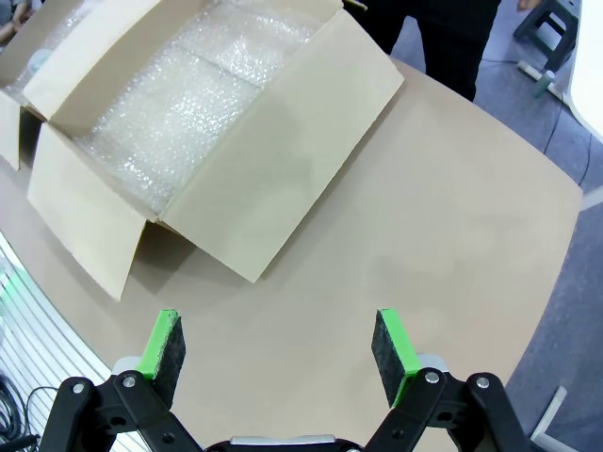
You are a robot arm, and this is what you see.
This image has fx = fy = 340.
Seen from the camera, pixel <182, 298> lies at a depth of 0.401m.
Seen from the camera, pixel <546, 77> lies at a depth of 1.271m.
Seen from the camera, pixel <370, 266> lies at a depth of 0.398m.
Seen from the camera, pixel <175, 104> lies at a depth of 0.449m.
